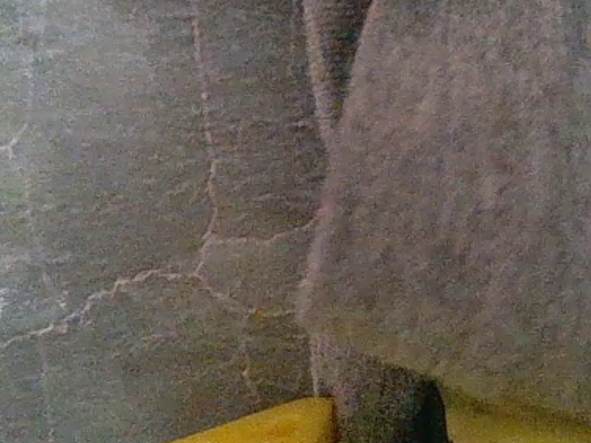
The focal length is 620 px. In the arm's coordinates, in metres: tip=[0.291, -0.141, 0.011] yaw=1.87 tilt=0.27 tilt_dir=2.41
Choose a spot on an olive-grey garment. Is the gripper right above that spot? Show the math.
Olive-grey garment: pixel (569, 145)
Going straight down, the gripper lands at: (380, 407)
Error right in the picture ≈ 0.023 m
Error up in the picture ≈ 0.041 m
Picture right, in the arm's axes = (cos(yaw), sin(yaw)) = (cos(1.87), sin(1.87)) = (-0.295, 0.956)
Picture up, in the arm's axes = (-sin(yaw), cos(yaw)) = (-0.956, -0.295)
Move = error right * picture right + error up * picture up = 0.023 * (-0.295, 0.956) + 0.041 * (-0.956, -0.295) = (-0.046, 0.010) m
New position = tip + move = (0.291, -0.141) + (-0.046, 0.010) = (0.245, -0.131) m
Length of the move = sqrt((-0.046)^2 + 0.010^2) = 0.047 m
Lined up (within 0.02 m)? 0.047 >= 0.02, so no
